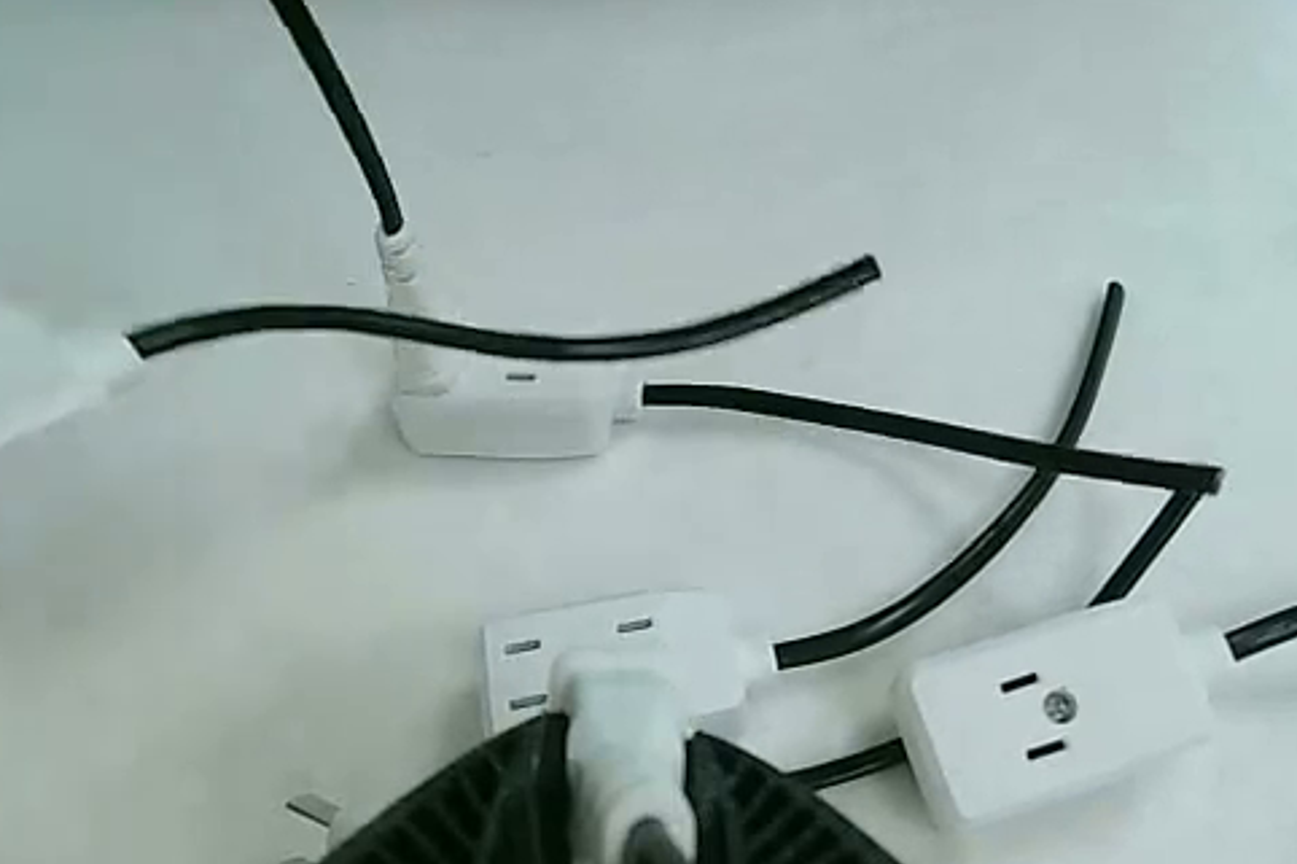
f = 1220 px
[request] Could you tell me the width of the plug @ (1029, 720)?
[reply] 0.029 meters
[request] please estimate depth for the plug @ (1029, 720)
[reply] 0.210 meters
[request] How long is the plug @ (1029, 720) at its longest point?
[reply] 0.053 meters
